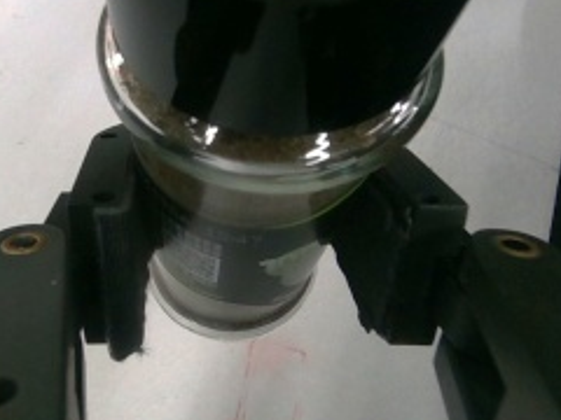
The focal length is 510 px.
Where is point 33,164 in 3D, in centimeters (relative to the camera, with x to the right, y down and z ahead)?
(-11.8, -2.2, 22.8)

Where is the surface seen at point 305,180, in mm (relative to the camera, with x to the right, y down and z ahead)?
(3, -4, 74)

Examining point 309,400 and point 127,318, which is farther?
point 309,400

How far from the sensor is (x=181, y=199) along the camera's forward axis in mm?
87

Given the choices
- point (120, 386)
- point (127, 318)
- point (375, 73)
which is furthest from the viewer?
point (120, 386)

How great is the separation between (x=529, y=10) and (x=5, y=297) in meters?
0.366

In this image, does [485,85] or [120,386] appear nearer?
[120,386]

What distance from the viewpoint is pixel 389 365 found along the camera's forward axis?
0.223 m

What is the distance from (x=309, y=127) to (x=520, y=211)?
0.766 feet

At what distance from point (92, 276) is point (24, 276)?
0.018m

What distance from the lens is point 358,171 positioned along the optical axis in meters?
0.076

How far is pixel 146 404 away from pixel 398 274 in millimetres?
143

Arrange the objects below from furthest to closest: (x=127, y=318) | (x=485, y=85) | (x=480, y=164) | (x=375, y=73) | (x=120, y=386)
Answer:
1. (x=485, y=85)
2. (x=480, y=164)
3. (x=120, y=386)
4. (x=127, y=318)
5. (x=375, y=73)

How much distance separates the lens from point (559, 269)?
7.9 cm

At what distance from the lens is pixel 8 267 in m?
0.067

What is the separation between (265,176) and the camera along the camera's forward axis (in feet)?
0.237

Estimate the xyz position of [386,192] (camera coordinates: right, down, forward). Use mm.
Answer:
(18, -3, 92)

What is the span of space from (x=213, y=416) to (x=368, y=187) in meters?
0.139

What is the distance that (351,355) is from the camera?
22.1cm

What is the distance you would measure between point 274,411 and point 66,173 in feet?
0.465

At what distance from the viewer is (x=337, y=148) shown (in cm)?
7.3

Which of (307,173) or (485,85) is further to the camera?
(485,85)

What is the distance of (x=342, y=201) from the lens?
0.100 m
